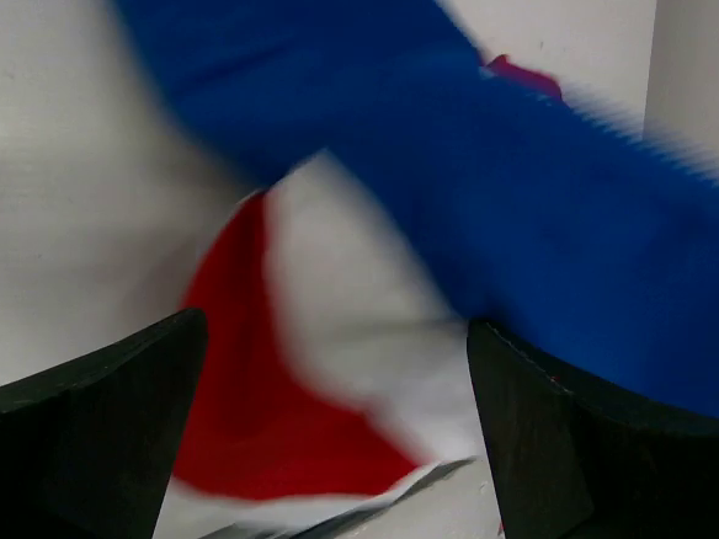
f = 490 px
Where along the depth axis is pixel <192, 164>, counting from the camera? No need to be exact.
11 in

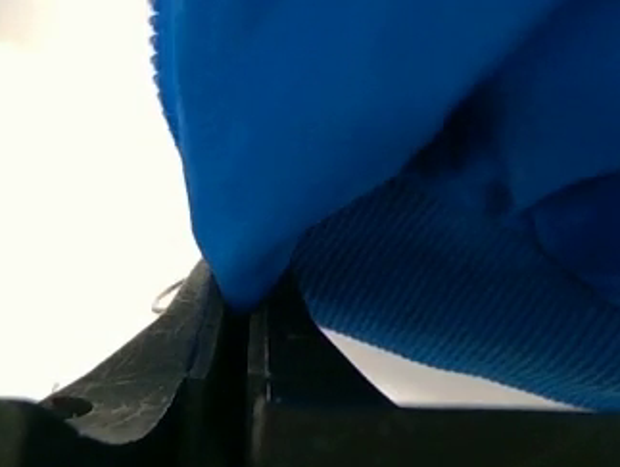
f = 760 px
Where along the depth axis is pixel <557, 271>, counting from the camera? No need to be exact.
6 in

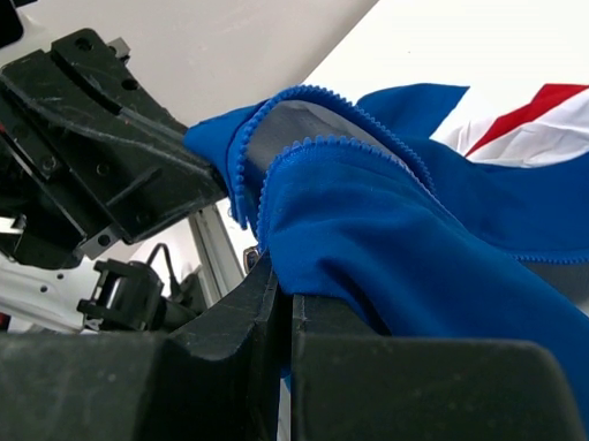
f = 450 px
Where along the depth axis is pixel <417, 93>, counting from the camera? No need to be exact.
20 in

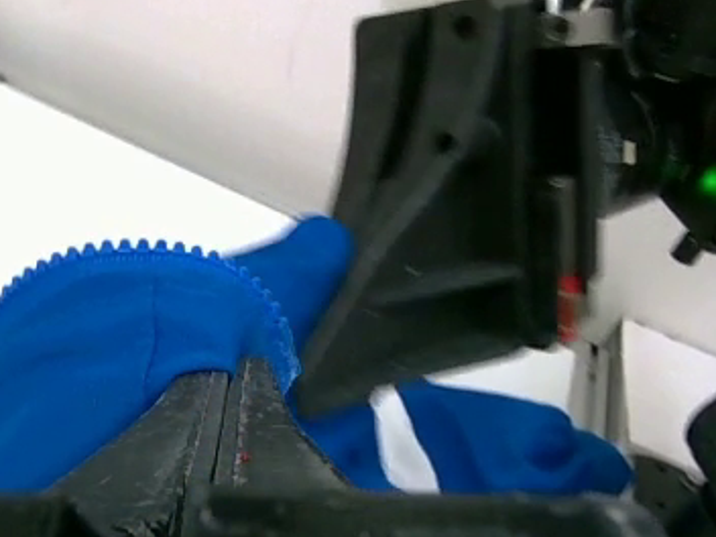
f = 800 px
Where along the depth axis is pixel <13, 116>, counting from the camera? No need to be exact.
29 in

